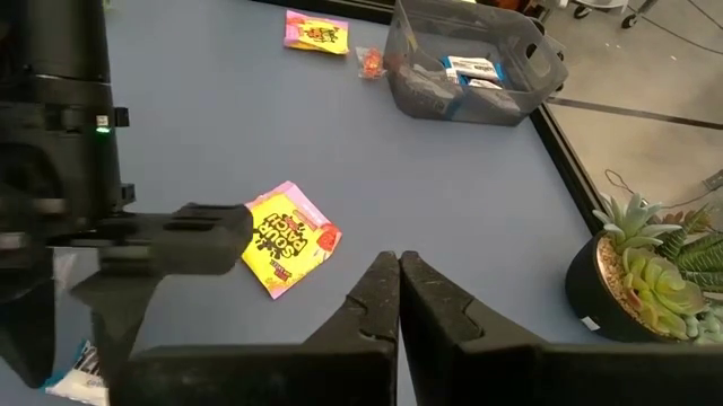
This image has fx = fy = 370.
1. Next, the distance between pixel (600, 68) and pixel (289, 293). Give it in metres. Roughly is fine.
3.18m
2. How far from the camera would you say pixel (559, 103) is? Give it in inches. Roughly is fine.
88in
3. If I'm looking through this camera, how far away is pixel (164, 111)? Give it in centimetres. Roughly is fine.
33cm
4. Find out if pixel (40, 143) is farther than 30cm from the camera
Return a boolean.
false
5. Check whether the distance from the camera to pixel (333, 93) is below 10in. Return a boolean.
false
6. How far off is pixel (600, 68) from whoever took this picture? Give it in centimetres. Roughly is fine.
266cm
